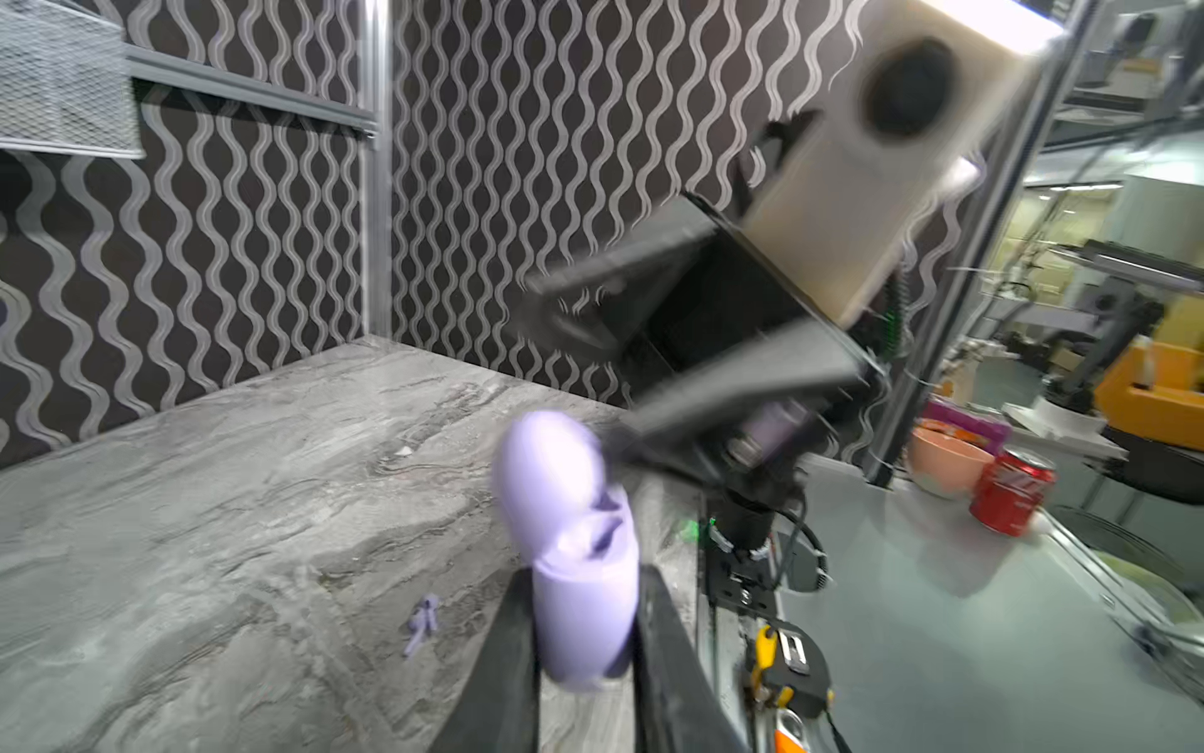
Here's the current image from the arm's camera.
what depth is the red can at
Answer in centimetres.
Looks like 61 cm.
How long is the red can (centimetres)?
Around 12 cm, longest side.
